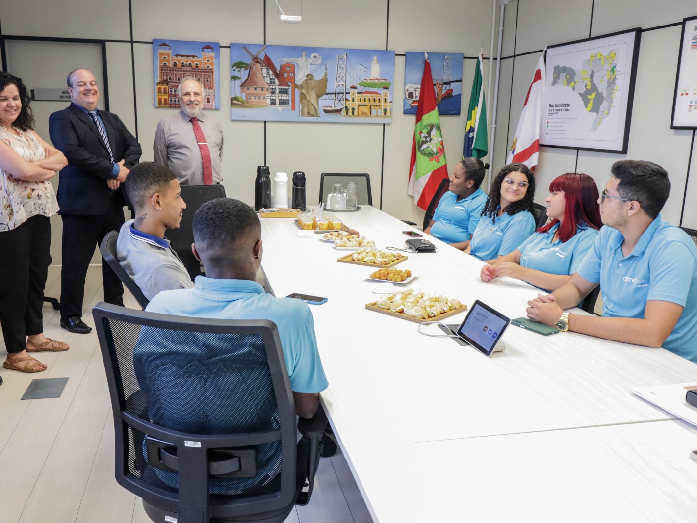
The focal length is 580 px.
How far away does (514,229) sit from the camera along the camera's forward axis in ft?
10.7

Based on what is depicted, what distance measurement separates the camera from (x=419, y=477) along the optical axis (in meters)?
1.15

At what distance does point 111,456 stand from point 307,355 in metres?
1.50

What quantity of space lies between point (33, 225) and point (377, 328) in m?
2.16

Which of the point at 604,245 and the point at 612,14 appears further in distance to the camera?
the point at 612,14

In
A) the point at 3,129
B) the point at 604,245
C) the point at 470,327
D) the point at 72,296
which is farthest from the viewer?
the point at 72,296

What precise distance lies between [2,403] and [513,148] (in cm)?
436

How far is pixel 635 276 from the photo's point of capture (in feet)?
6.74

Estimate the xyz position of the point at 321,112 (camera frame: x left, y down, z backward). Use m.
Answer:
(0.27, -1.44, -5.55)

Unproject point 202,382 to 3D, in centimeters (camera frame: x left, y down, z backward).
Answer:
(31, 25, -121)

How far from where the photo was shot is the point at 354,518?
2075mm

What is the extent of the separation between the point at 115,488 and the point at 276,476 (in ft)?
3.90

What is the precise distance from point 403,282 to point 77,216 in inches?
91.3

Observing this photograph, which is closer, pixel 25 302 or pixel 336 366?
pixel 336 366

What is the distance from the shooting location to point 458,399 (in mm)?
1481

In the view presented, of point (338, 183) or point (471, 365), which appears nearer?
point (471, 365)

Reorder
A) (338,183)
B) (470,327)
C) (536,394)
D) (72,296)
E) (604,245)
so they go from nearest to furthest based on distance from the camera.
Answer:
(536,394)
(470,327)
(604,245)
(72,296)
(338,183)

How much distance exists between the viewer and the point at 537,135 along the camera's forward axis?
5048 millimetres

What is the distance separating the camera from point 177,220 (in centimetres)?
227

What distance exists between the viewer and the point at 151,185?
2.19 meters

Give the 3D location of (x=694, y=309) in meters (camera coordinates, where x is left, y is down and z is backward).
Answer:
(-1.18, 0.17, -2.00)

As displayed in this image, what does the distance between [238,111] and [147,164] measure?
10.6ft

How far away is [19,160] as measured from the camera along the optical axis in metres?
2.90
